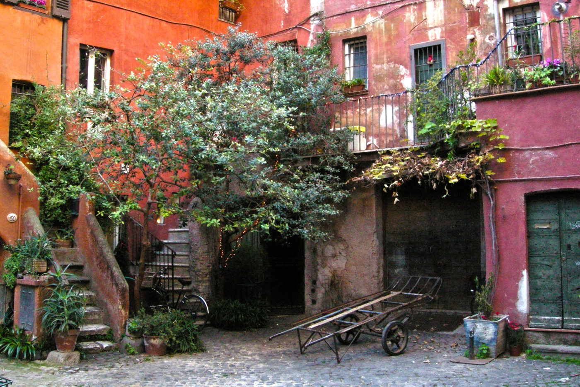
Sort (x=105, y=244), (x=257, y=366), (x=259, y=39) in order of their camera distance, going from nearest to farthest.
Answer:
(x=257, y=366), (x=105, y=244), (x=259, y=39)

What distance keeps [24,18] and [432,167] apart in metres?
9.20

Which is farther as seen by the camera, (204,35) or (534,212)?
(204,35)

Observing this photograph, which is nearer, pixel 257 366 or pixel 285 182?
pixel 257 366

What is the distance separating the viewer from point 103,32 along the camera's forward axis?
1245 cm

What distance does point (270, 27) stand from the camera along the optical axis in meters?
13.8

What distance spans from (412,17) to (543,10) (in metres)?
2.68

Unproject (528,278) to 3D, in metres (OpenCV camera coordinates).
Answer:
(3.83, 1.37, 8.27)

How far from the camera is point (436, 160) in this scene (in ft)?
30.1

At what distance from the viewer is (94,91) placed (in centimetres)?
899

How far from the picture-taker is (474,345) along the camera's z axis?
26.1 feet

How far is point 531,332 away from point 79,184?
27.4 feet

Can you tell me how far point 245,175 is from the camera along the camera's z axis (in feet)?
28.1

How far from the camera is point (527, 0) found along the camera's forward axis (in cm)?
1033

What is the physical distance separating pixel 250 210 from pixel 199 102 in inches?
83.2

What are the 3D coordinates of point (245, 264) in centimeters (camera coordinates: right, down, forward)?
(-104, 165, 1202)

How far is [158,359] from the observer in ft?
26.9

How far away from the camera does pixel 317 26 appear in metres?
12.7

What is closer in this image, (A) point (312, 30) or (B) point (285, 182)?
(B) point (285, 182)

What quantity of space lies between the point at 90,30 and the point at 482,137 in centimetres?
922

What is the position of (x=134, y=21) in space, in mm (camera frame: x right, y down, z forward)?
(-3938, -4331, 12992)

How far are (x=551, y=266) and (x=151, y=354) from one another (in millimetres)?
6592

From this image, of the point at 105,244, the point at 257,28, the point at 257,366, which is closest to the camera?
the point at 257,366
